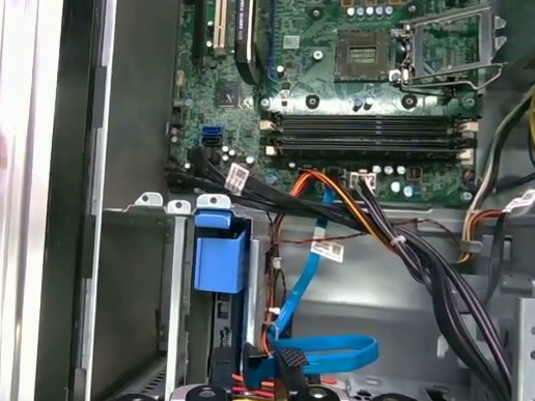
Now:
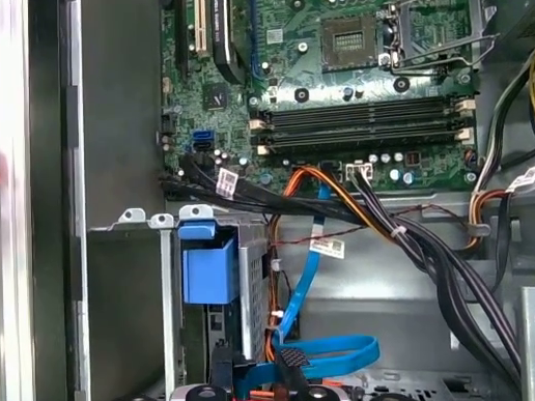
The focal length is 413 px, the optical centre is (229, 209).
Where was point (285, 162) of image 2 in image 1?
[291, 164]
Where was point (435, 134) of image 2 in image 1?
[438, 151]
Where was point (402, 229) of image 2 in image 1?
[402, 239]
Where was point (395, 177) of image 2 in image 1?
[396, 189]
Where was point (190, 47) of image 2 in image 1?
[207, 43]
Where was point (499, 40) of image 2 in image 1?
[506, 69]
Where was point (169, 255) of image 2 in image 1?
[182, 241]
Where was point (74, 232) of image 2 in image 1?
[90, 211]
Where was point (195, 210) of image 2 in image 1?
[213, 200]
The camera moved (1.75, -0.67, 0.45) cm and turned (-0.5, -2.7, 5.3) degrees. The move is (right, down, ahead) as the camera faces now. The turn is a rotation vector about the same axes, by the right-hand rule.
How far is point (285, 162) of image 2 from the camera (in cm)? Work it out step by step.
Match in image 1: (291, 164)
Lens distortion: small
Without the rotation = (291, 164) rotated by (0.5, 2.7, -5.3) degrees = (306, 153)
Disparity in x = 306 - 285 = 21 px
Pixels from centre = 306 - 229 = 77 px
Depth = (focal length * move right - pixels from centre * move ahead) / disparity = (413 * 1.75 - 77 * 0.45) / 21 = (722.75 - 34.65) / 21 = 688.1 / 21 = 32.8 cm
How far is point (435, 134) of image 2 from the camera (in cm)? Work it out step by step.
Match in image 1: (438, 151)
Lens distortion: small
Without the rotation = (438, 151) rotated by (0.5, 2.7, -5.3) degrees = (457, 125)
Disparity in x = 457 - 435 = 22 px
Pixels from centre = 457 - 229 = 228 px
Depth = (focal length * move right - pixels from centre * move ahead) / disparity = (413 * 1.75 - 228 * 0.45) / 22 = (722.75 - 102.6) / 22 = 620.15 / 22 = 28.2 cm
